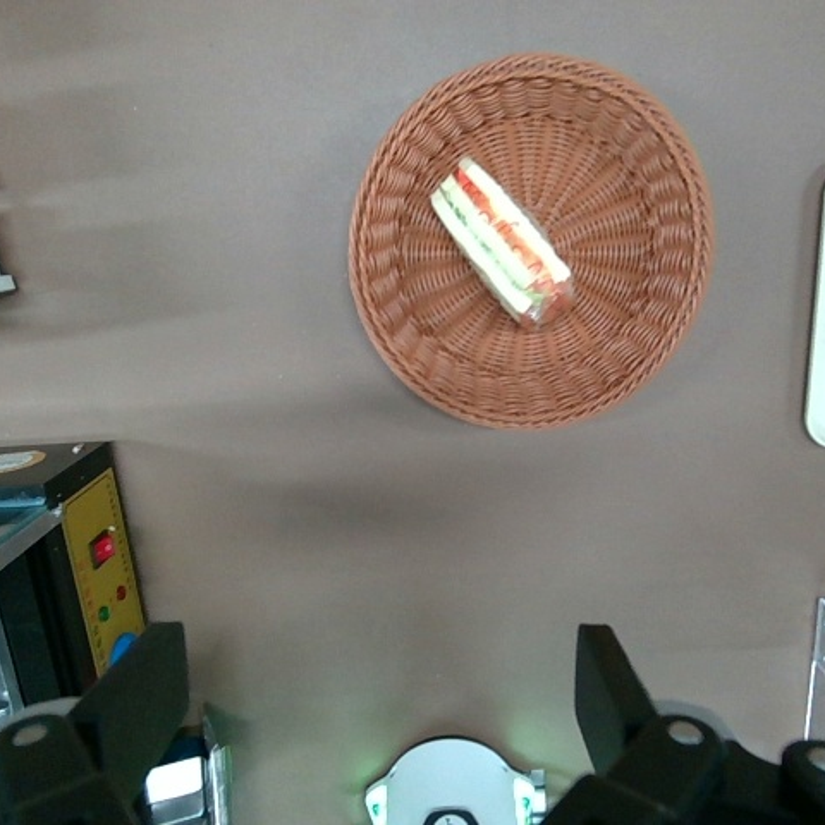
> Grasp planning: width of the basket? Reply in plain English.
11.4 inches or so.
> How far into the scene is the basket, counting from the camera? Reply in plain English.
It's 22.6 inches away.
